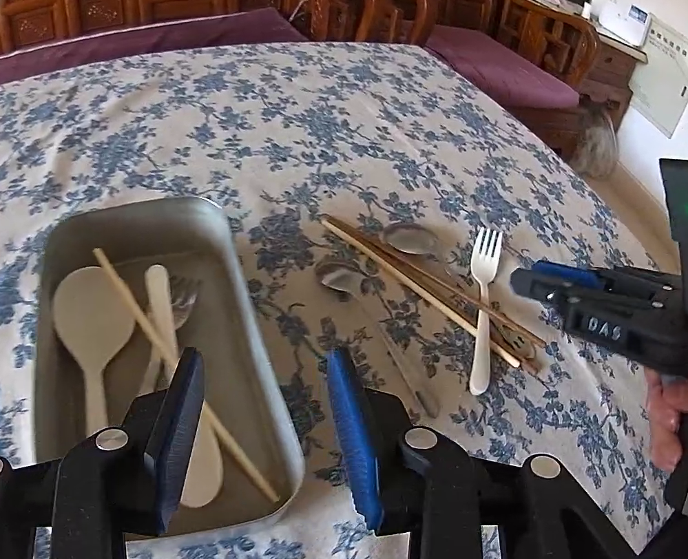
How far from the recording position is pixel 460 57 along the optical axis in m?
0.989

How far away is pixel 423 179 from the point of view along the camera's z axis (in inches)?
16.76

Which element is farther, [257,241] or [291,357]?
[257,241]

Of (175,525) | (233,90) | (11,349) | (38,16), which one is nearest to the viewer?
(175,525)

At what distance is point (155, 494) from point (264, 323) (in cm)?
21.5

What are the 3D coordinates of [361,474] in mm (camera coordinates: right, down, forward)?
(5, 38, 76)

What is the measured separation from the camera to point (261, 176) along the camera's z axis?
38.3 centimetres

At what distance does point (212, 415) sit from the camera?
22.5cm

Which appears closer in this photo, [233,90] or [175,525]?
[175,525]

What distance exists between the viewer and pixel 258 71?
0.545 metres

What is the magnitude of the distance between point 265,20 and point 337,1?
29.6 cm

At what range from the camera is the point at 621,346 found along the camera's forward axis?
19.4 cm

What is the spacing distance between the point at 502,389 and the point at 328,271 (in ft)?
0.516

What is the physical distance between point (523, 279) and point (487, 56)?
1064mm

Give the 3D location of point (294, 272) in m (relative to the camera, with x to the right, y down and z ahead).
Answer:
(-0.037, -0.005, 0.313)

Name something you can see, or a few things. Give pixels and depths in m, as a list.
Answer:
- white rice paddle (89, 316): 0.225 m
- grey metal tray (138, 206): 0.259 m
- single chopstick (141, 317): 0.234 m
- metal fork (186, 298): 0.268 m

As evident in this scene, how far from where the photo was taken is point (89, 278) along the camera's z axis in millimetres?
234

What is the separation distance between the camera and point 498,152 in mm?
502
